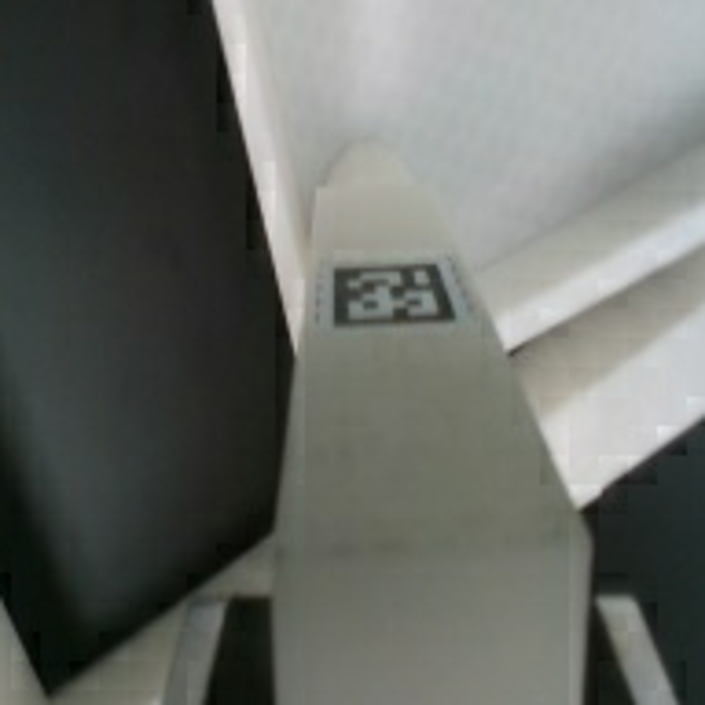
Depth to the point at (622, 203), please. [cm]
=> around 18.0 centimeters
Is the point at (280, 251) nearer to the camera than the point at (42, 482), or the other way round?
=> the point at (280, 251)
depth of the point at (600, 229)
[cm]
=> around 17.6 centimeters
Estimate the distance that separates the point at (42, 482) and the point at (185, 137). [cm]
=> around 8.8 centimeters
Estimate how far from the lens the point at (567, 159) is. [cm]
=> around 18.2 centimeters
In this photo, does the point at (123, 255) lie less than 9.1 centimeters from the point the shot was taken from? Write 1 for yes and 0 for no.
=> 0
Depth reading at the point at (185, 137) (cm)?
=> around 18.2 centimeters
